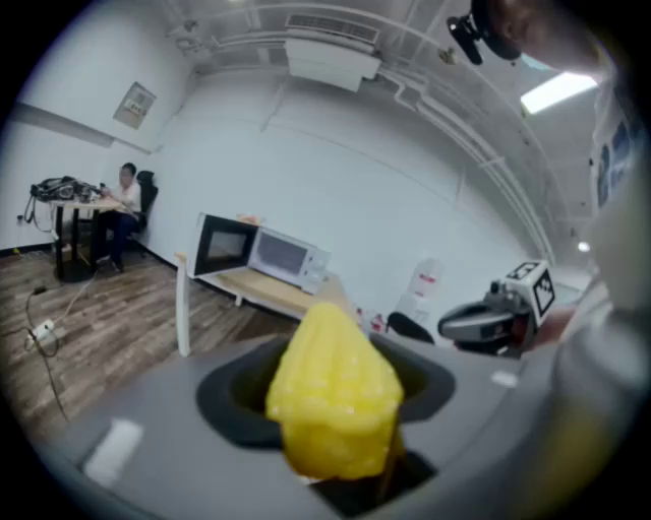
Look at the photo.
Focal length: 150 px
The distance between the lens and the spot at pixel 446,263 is 1.73 m.
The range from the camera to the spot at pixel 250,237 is 0.75 m.
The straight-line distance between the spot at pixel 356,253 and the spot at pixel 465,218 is 1.69 m.
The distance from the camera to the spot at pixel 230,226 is 0.59 m.
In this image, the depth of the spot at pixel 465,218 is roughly 1.67 m.
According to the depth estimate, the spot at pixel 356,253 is 1.65 m from the camera.
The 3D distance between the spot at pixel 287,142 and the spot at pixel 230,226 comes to 1.49 m.
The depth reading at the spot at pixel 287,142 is 1.47 m.
